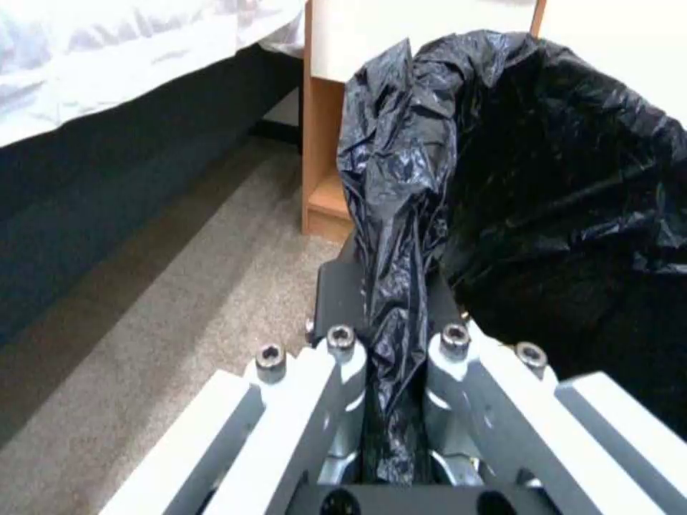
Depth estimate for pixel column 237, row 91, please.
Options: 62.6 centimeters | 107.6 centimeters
62.6 centimeters
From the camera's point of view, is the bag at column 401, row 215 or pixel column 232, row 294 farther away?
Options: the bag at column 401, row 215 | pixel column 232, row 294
pixel column 232, row 294
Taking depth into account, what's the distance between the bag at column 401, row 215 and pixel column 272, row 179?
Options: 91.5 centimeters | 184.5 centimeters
91.5 centimeters
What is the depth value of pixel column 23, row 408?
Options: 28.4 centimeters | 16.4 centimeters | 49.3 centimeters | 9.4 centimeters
49.3 centimeters
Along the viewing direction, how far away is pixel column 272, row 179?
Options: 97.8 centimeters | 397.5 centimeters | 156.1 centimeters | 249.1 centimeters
97.8 centimeters
